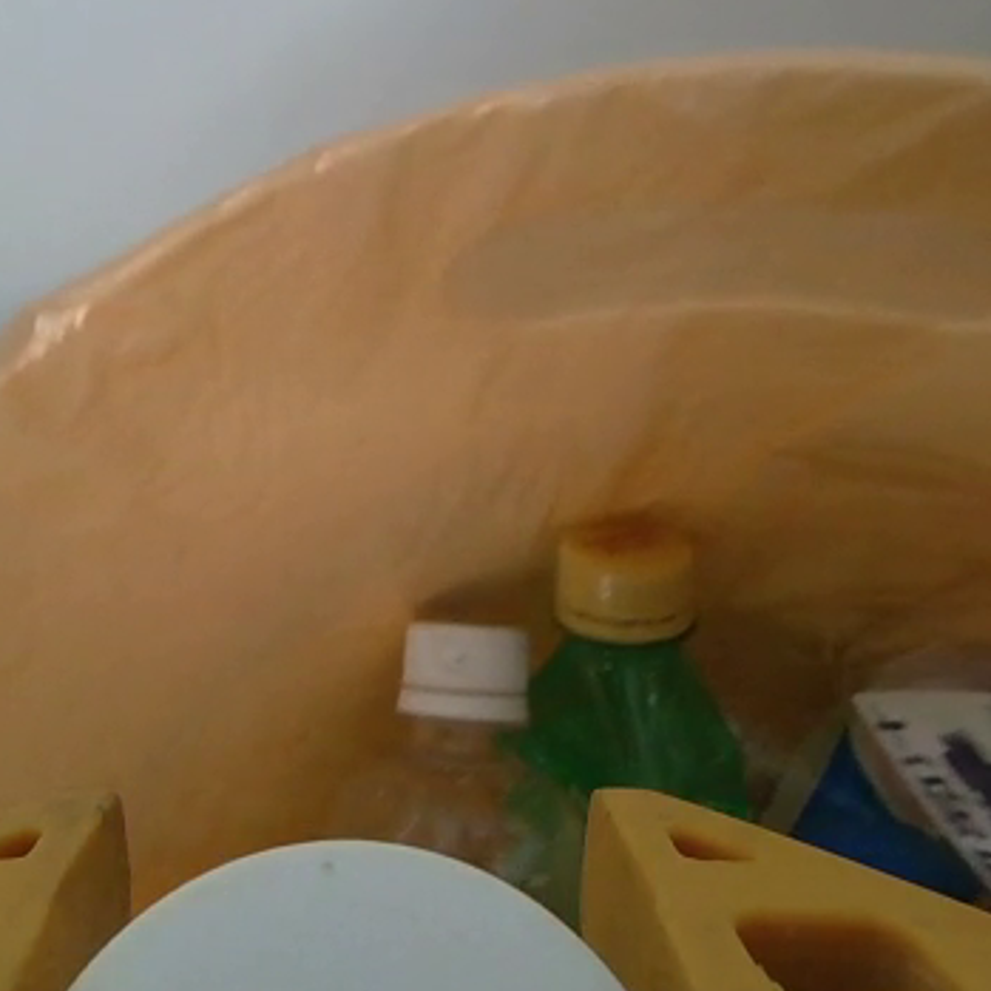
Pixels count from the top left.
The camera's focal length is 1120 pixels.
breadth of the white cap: 1.1 in.
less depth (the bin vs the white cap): The bin.
